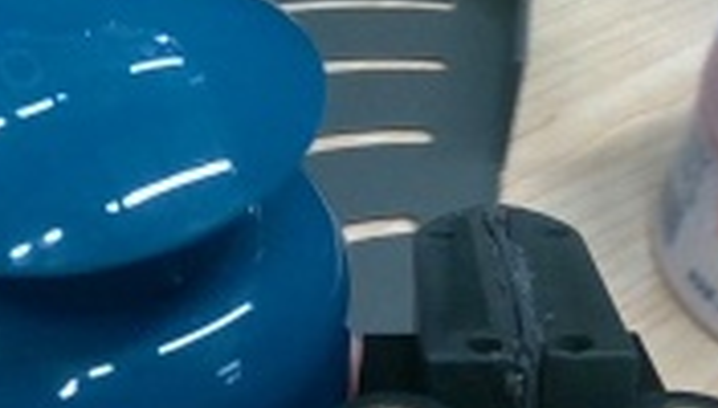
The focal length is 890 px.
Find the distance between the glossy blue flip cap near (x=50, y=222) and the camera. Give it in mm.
Approximately 68mm.
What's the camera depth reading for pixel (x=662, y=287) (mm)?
Approximately 245mm.
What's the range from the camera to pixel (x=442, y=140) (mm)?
Approximately 284mm.
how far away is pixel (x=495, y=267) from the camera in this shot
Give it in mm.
Approximately 98mm.
